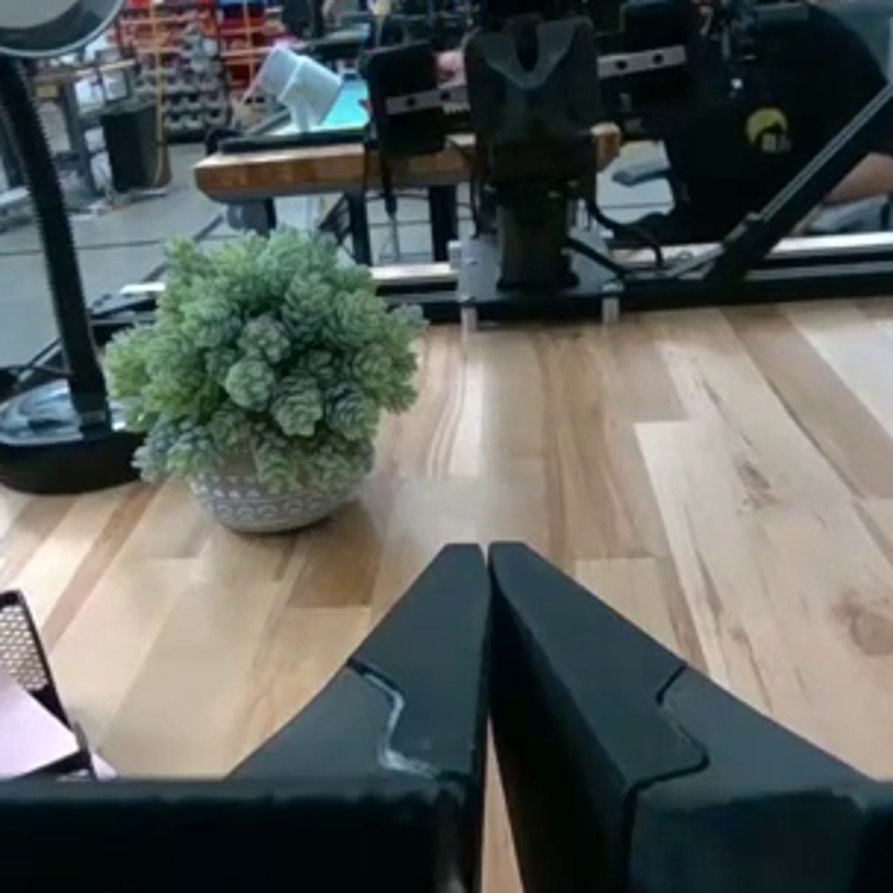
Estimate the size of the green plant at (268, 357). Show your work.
True span ≈ 13.9 cm
Opposite edges: (113, 344), (412, 370)
Span in the image = √((412 - 113)² + (370 - 344)²) = 300 px
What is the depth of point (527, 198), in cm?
71.4
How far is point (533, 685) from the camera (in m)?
0.080
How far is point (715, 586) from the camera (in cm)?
39.7
